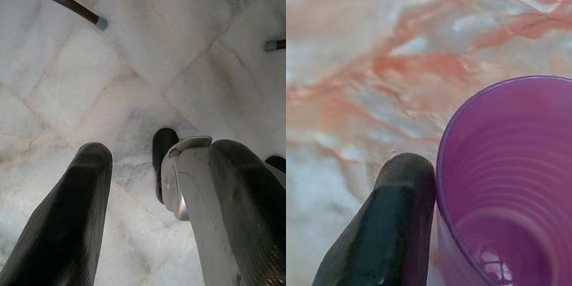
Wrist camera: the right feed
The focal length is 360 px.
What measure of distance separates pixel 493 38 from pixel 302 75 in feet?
0.438

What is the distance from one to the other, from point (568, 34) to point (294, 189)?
0.227 m

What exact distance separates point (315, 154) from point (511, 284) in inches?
4.66

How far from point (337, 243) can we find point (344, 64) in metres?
0.183

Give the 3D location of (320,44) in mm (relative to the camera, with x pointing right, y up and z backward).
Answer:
(-70, 63, -242)

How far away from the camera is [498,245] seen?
0.167m

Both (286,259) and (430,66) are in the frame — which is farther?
(430,66)

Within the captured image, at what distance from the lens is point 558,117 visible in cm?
12.4

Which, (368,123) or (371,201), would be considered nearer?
(371,201)

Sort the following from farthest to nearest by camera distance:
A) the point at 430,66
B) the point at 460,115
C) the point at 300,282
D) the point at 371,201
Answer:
the point at 430,66, the point at 300,282, the point at 460,115, the point at 371,201

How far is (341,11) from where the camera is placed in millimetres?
263

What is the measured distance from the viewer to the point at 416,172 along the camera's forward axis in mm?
86

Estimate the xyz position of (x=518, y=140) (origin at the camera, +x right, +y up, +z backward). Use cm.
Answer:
(3.3, 0.1, -13.2)

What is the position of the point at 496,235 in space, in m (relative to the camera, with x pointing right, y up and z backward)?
(0.033, -0.045, -0.168)

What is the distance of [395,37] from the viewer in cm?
25.3

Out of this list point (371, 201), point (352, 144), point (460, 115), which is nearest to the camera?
point (371, 201)

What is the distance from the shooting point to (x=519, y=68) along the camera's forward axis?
0.248m

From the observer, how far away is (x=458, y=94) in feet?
0.747

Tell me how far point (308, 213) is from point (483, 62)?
5.88 inches

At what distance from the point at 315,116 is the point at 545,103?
13.4cm

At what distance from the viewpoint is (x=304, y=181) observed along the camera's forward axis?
0.599 ft

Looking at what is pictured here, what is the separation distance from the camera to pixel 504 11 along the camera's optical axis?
28.4 centimetres

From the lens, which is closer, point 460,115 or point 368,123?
point 460,115
